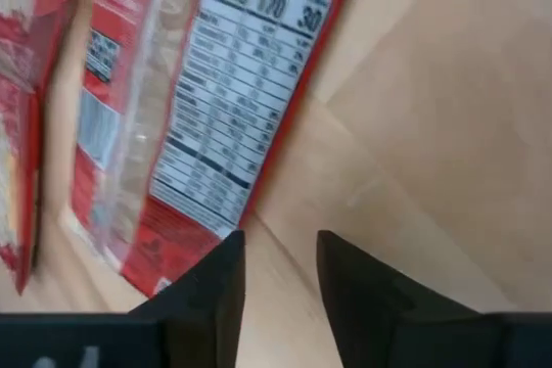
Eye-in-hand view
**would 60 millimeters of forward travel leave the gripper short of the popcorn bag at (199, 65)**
No.

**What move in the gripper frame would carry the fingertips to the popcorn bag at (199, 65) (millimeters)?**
31 millimeters to the left, 54 millimeters up, 34 millimeters forward.

